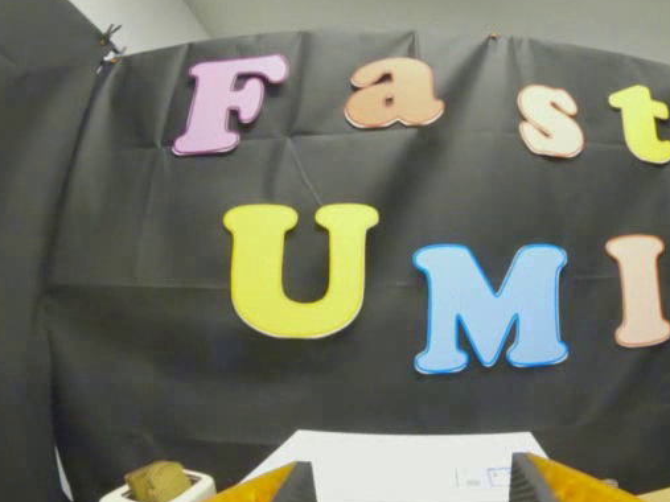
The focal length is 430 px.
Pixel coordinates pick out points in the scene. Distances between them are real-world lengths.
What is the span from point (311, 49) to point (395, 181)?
1.885 ft

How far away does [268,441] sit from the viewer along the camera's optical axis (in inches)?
32.32

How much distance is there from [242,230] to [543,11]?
8.090ft

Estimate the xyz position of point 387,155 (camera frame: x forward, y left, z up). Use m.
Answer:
(0.992, -0.122, 0.264)

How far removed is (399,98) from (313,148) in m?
0.275

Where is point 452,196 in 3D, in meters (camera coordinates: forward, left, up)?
(0.947, -0.270, 0.148)

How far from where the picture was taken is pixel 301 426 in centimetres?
83.4

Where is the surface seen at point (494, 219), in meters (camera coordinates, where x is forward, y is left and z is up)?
(0.923, -0.367, 0.085)

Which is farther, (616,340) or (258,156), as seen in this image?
(258,156)

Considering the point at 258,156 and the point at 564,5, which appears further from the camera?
the point at 564,5

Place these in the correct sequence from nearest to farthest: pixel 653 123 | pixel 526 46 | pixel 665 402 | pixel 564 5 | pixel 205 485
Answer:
pixel 205 485 → pixel 665 402 → pixel 653 123 → pixel 526 46 → pixel 564 5

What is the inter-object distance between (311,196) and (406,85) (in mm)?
440

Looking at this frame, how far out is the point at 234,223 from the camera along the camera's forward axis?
95.3 centimetres

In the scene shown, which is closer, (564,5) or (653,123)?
(653,123)

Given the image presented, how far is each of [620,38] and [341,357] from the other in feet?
9.346

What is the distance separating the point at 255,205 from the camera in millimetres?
973

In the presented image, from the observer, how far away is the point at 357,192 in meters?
0.972

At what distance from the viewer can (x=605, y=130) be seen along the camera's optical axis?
964mm

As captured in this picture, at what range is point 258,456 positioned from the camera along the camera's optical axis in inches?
31.90

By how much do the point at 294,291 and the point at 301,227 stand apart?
163 millimetres

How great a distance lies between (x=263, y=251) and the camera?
3.069 ft

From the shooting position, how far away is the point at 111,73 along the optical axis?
1.093 m

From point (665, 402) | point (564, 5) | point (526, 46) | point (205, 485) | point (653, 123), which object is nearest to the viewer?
point (205, 485)
